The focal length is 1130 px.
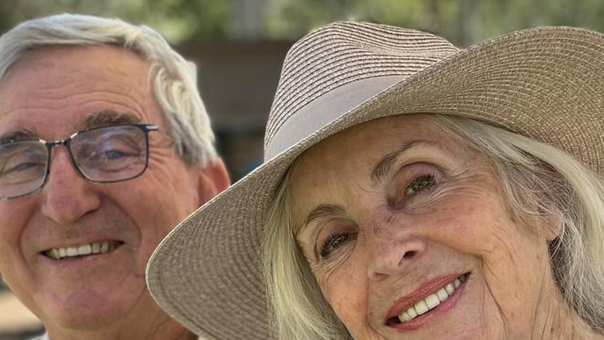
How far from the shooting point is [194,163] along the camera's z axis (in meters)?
2.55

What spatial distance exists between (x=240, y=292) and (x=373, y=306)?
50 cm

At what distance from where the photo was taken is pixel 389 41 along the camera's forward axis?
2.07 m

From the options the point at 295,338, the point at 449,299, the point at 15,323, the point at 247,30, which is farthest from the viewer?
the point at 247,30

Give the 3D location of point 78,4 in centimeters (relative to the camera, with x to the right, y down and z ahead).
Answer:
(-544, -403, 2762)

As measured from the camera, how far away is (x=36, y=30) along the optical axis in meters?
2.43

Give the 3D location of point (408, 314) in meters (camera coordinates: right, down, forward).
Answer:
(0.17, 0.24, 1.84)

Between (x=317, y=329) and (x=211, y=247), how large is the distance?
10.6 inches

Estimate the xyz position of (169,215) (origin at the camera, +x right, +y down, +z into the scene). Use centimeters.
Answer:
(-29, 10, 245)

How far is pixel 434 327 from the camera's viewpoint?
71.6 inches

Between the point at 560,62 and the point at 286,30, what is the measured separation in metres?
33.2

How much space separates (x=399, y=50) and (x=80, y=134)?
740mm

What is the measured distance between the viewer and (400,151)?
188cm

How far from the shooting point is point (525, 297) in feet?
6.08

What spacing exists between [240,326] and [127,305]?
0.81ft

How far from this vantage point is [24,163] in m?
2.42

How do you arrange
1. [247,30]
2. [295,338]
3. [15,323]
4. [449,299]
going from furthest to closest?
[247,30] > [15,323] > [295,338] > [449,299]

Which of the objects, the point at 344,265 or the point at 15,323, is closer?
the point at 344,265

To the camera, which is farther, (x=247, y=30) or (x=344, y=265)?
(x=247, y=30)

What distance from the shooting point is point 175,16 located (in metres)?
33.8

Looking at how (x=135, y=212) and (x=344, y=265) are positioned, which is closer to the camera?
(x=344, y=265)

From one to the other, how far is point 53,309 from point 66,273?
80 mm

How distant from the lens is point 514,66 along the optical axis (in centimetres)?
189
